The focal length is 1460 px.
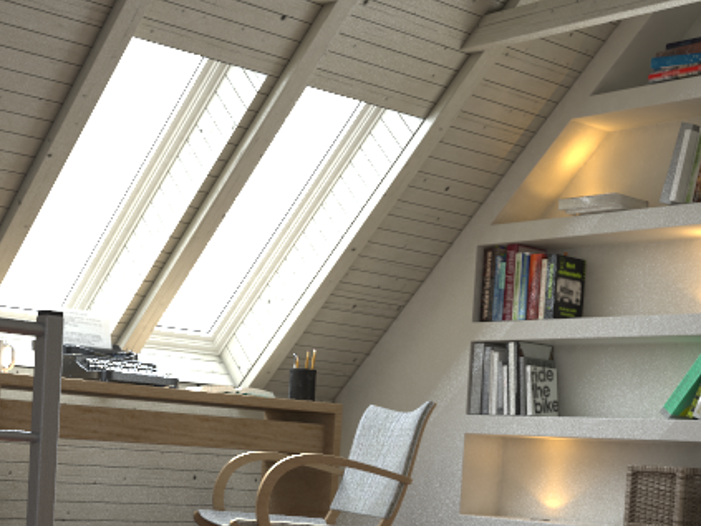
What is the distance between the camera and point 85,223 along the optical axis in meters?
4.76

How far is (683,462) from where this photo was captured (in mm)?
4654

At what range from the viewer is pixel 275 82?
14.3 ft

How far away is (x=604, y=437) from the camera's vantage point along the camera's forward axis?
4652 millimetres

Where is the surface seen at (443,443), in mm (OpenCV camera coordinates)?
(331, 636, 5162)

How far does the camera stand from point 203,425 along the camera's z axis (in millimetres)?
4562

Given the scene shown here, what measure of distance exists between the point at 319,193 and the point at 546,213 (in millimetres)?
816

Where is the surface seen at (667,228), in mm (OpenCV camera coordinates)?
(976, -100, 4620)

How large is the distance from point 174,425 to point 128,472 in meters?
0.55

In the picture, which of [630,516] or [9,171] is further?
[630,516]

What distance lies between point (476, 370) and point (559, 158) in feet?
2.50

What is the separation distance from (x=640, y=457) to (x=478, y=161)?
3.68ft

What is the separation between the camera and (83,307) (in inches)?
193

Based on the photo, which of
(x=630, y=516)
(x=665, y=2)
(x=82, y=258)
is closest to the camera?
(x=665, y=2)

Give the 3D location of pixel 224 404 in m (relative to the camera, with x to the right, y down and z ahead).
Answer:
(-0.40, 0.44, 4.61)

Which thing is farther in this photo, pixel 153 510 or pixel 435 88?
pixel 153 510

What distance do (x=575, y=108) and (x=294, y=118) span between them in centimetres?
92

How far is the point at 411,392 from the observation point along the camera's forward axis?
531 centimetres

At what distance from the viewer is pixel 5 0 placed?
377cm

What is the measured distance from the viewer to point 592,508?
4887 mm

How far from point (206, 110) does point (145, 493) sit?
1.35 meters

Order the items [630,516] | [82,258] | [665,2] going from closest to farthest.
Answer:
[665,2] → [630,516] → [82,258]
